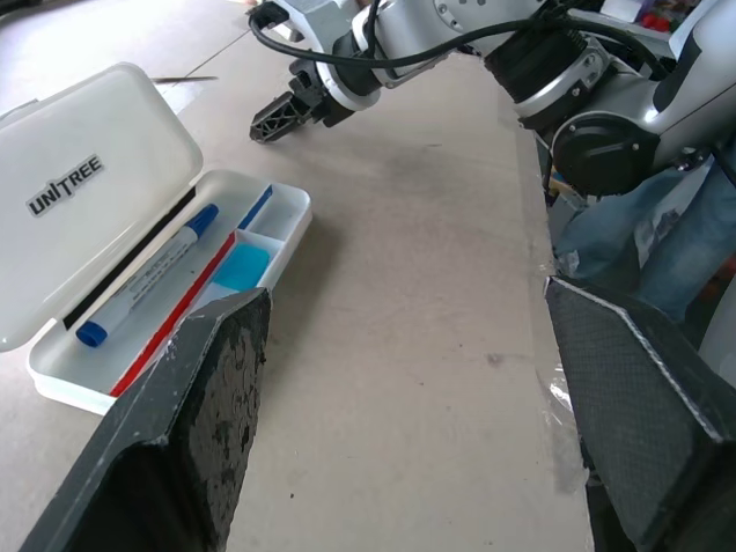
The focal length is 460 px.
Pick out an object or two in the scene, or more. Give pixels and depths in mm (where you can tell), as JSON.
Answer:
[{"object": "blue marker", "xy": [149, 281], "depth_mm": 267}, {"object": "thin red marker", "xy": [181, 315]}]

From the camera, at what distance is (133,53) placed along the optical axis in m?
0.444

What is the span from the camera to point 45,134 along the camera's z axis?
22.9 centimetres

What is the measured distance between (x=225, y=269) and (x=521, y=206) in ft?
0.816

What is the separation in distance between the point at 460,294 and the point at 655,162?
0.156m

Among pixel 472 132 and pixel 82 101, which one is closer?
pixel 82 101

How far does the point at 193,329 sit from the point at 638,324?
7.0 centimetres

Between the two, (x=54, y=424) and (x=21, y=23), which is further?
(x=21, y=23)

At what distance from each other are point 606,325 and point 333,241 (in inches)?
10.17

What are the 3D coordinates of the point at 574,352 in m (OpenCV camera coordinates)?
(0.041, 0.015, 0.090)

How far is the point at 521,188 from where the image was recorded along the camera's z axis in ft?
1.340

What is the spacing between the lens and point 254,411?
0.090 metres

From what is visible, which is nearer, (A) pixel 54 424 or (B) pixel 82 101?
(A) pixel 54 424

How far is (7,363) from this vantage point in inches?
8.80

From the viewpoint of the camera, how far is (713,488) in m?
0.057

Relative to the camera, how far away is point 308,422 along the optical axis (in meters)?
0.225

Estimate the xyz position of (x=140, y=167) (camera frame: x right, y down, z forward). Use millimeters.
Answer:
(-138, -66, 275)

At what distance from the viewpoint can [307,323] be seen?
0.271 meters
